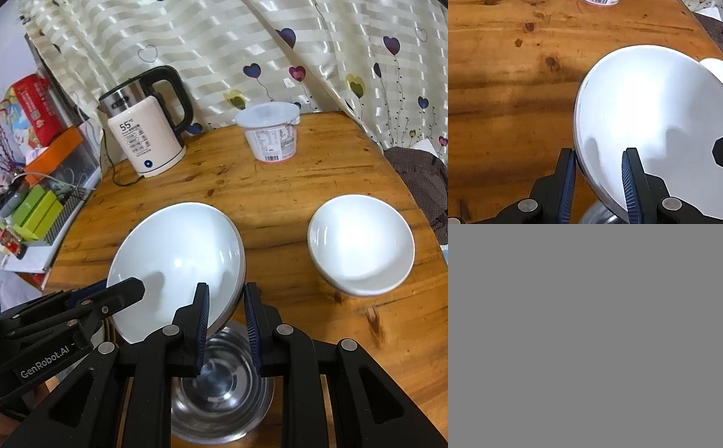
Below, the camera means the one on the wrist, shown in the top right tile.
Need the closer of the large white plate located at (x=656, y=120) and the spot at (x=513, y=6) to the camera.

large white plate located at (x=656, y=120)

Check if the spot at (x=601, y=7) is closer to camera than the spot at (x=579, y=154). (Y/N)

N.

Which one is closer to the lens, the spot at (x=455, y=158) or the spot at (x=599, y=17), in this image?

spot at (x=455, y=158)

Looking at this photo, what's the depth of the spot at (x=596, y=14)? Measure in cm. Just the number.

36.9

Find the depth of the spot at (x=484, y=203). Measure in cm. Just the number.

19.1

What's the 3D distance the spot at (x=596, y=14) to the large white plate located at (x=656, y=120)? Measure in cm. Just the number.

25.4

